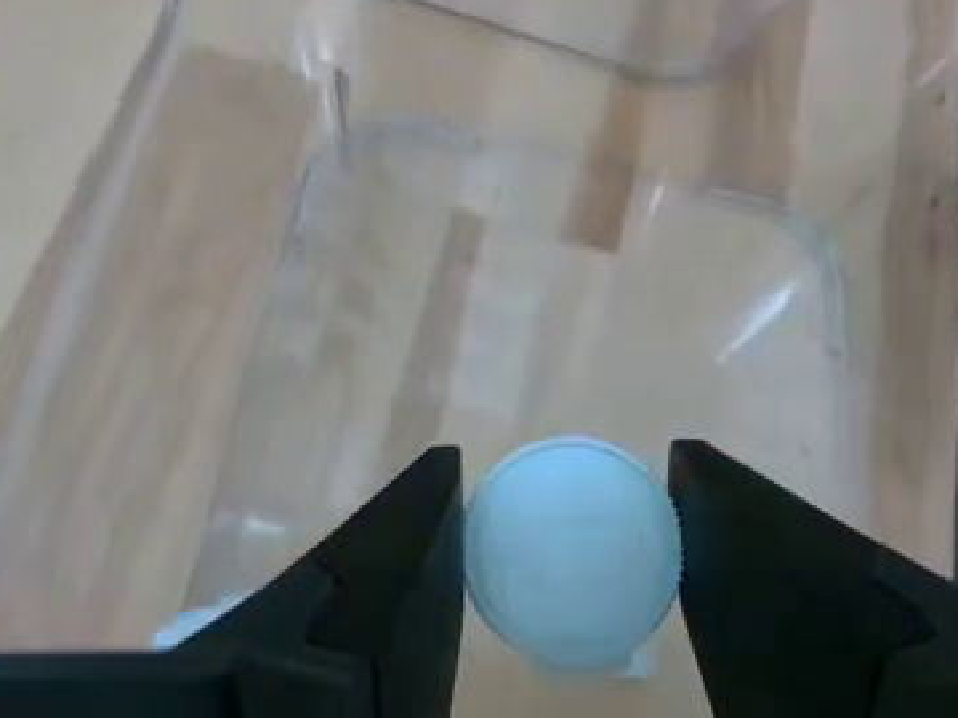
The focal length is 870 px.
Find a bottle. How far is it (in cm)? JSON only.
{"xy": [568, 543], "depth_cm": 9.9}
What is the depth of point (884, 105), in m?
0.258
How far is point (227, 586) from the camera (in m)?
0.183
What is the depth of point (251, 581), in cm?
18.4
